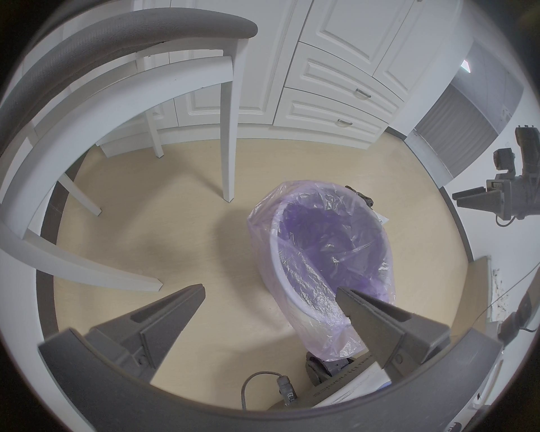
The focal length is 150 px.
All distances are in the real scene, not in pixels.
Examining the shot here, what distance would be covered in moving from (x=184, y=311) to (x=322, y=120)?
83.4cm

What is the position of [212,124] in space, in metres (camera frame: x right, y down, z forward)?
(-0.233, -0.381, 0.517)

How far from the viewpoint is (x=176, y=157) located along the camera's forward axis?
1.662 ft

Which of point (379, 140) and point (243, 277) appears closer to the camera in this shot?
point (243, 277)

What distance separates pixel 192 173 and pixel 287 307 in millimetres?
521

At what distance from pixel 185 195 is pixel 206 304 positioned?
34.0cm

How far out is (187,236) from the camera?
1.272 ft

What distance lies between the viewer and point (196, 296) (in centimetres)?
8.1

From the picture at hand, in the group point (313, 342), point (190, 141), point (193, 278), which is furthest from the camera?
point (190, 141)

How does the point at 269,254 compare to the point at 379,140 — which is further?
the point at 379,140

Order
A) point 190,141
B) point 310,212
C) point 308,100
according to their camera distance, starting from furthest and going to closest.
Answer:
point 190,141
point 308,100
point 310,212

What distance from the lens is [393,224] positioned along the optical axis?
620mm

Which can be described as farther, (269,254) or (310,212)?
(310,212)

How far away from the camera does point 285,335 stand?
32.1 cm

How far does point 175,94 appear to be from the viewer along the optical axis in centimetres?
11.3

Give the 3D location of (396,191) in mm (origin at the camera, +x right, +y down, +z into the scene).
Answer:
(871, -168, 786)

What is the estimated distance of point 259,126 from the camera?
0.603m

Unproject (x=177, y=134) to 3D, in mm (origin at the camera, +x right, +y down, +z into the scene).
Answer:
(-390, -348, 505)

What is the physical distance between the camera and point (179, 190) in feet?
1.467

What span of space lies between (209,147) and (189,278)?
518 mm

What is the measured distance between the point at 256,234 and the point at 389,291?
0.791 feet

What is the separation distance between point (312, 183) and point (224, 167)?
0.715 ft

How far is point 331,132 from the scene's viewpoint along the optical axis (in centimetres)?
70.3
